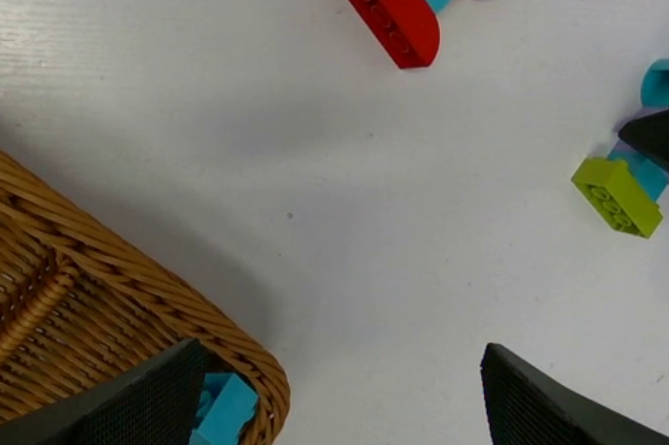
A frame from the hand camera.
Is the TCP nearer the lime-green brick at (607, 181) or the wicker tray at (33, 304)?
A: the lime-green brick B: the wicker tray
B
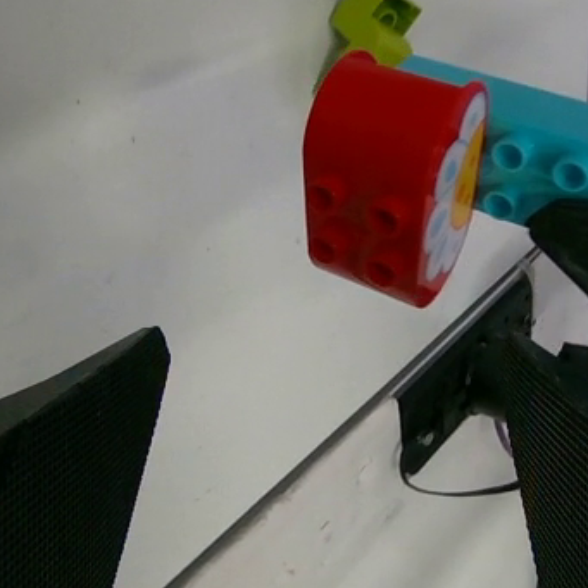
Is the TCP nearer the teal lego at (552, 145) or the red lego at (395, 137)?
A: the red lego B: the teal lego
A
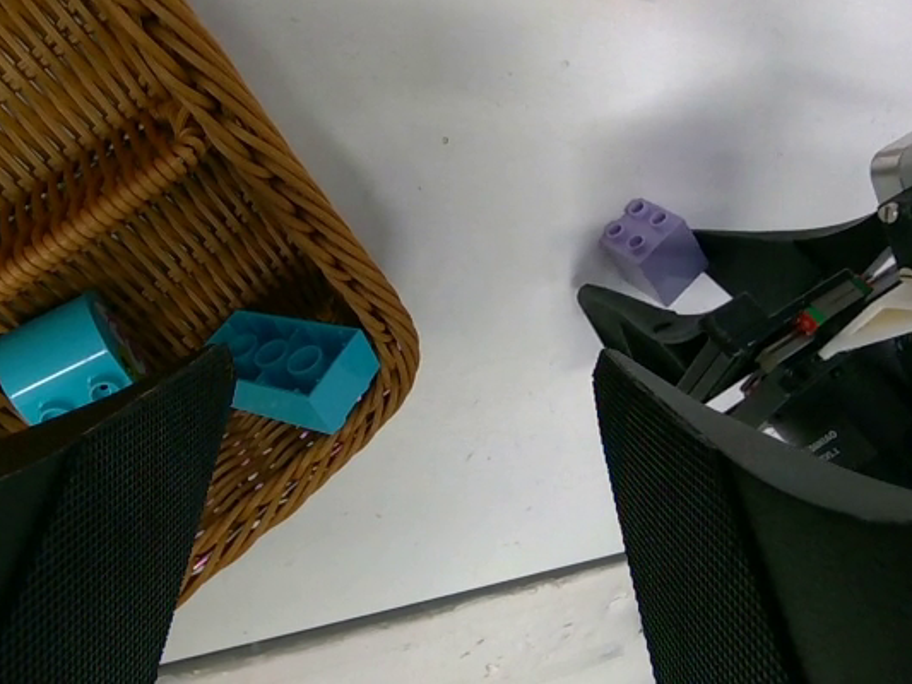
Is the TCP nearer the wicker tray at (84, 146) or the purple lego at (651, 243)?
A: the wicker tray B: the purple lego
A
